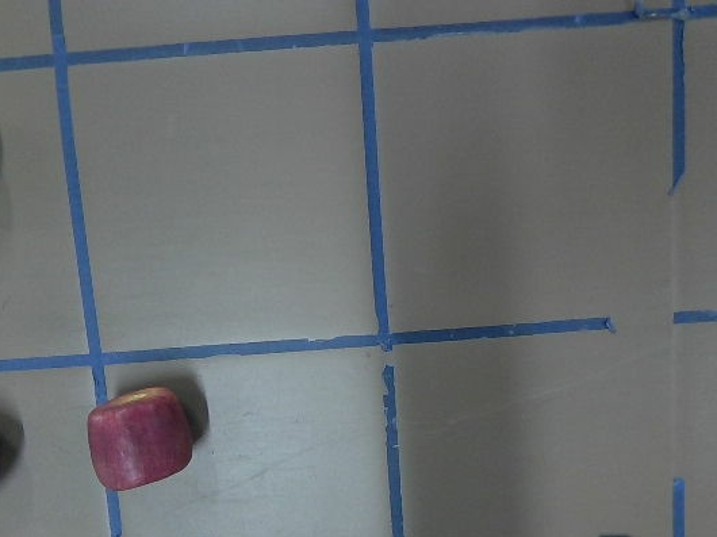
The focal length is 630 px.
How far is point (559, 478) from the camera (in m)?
0.528
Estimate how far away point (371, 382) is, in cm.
51.9
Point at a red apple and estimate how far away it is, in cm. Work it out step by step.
Position in the image: (140, 436)
Edges: (125, 396), (153, 480)
Size in the image = √((153 - 125)² + (480 - 396)²) = 89 px
True size ≈ 6.7 cm
Depth = focal length × true size / size in the image = 630 × 6.7 / 89 = 47.4 cm
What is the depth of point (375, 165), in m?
0.497
